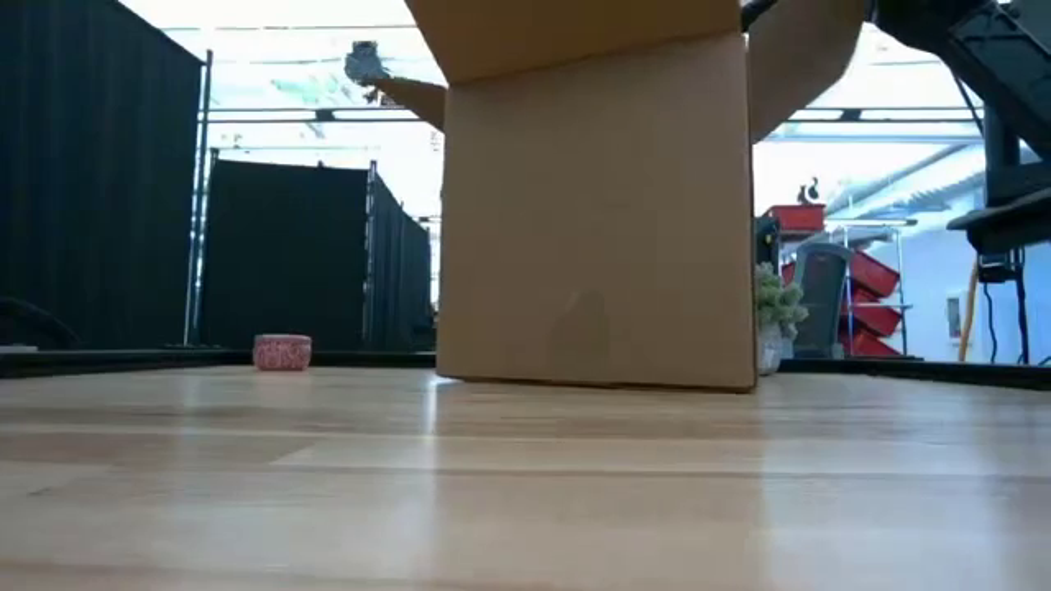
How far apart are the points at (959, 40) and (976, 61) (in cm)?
2.1
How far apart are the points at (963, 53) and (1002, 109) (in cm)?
5.5
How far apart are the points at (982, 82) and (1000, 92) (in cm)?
1.8
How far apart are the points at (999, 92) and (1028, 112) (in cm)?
2.8
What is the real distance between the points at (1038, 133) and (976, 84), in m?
0.063
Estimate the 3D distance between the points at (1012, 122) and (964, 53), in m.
0.068
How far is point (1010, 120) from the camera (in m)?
0.431
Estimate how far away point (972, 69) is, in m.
0.432
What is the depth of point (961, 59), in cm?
43.8
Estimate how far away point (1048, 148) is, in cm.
41.1
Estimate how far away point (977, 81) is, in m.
0.436
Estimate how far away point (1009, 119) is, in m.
0.431
